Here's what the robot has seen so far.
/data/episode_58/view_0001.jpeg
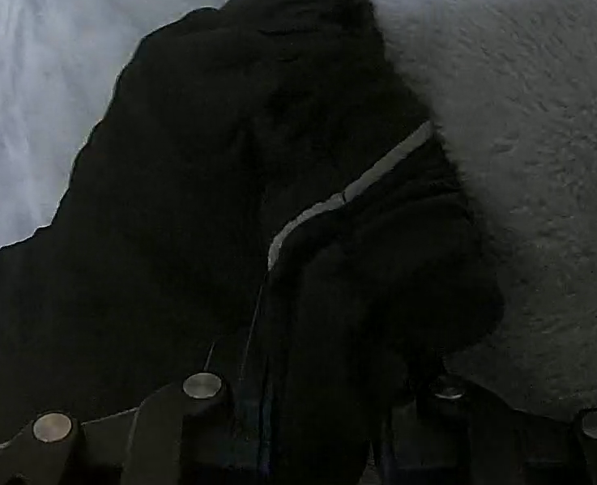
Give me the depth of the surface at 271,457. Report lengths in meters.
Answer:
0.074
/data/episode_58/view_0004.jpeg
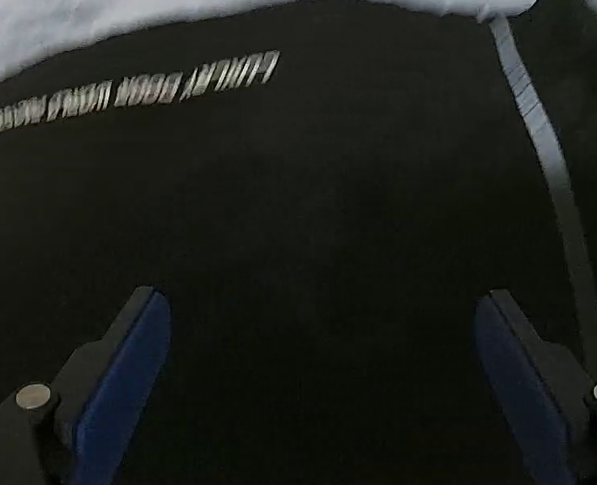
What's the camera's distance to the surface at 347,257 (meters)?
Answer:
0.196
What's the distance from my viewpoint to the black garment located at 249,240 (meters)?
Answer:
0.206
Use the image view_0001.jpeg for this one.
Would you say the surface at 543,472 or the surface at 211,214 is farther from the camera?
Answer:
surface at 211,214
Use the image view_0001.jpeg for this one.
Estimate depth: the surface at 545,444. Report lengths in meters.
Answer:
0.071
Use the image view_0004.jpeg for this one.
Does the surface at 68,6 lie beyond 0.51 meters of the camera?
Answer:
no
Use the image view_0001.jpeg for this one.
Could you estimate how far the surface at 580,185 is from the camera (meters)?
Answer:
0.079
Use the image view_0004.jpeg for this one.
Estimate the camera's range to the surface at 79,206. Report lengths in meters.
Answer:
0.228
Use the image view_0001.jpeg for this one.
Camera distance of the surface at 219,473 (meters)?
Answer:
0.071
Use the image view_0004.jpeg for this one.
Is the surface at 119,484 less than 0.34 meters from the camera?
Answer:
yes
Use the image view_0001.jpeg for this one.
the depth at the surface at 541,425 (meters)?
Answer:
0.075
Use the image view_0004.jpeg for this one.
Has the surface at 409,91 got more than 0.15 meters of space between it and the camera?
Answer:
yes
